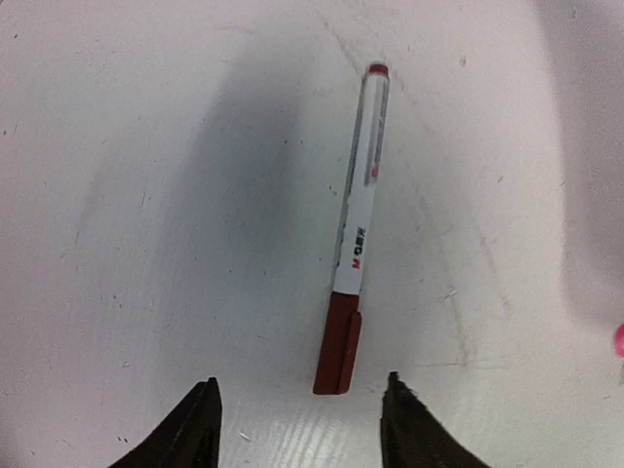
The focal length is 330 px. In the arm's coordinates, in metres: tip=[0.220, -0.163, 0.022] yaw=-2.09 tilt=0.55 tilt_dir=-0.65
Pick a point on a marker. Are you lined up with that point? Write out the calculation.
Marker: at (336, 360)
Where the gripper would land: (299, 366)
Error right in the image ≈ 0.015 m
Error up in the image ≈ 0.003 m
Image right, in the arm's axes = (cos(yaw), sin(yaw)) = (cos(-2.09), sin(-2.09)) = (-0.496, -0.868)
Image up, in the arm's axes = (-sin(yaw), cos(yaw)) = (0.868, -0.496)
Move = error right * image right + error up * image up = 0.015 * (-0.496, -0.868) + 0.003 * (0.868, -0.496) = (-0.005, -0.015) m
Target = tip + move = (0.220, -0.163) + (-0.005, -0.015) = (0.215, -0.178) m
Length of the move = sqrt((-0.005)^2 + (-0.015)^2) = 0.016 m
Lined up (within 0.02 m)? 0.016 < 0.02, so yes
